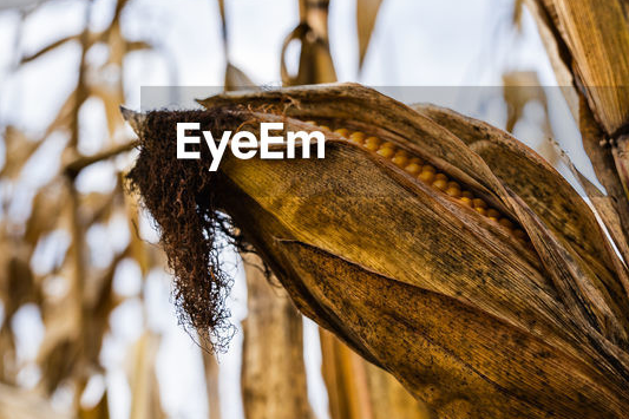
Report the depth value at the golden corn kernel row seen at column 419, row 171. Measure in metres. about 0.393m
